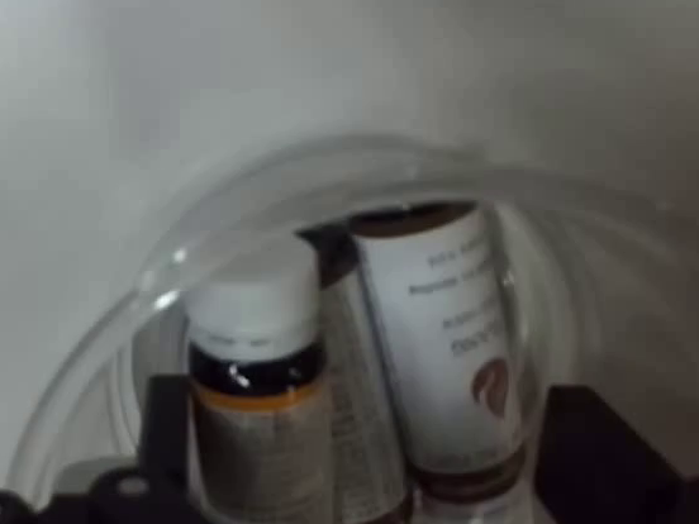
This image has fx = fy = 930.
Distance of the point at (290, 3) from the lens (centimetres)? ~17.3 cm
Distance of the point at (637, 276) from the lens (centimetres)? ~20.2 cm
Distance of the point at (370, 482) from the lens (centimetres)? ~17.4 cm
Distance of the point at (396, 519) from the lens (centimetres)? ~17.9 cm
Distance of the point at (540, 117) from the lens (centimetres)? ~18.8 cm
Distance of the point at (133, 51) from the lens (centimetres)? ~17.1 cm
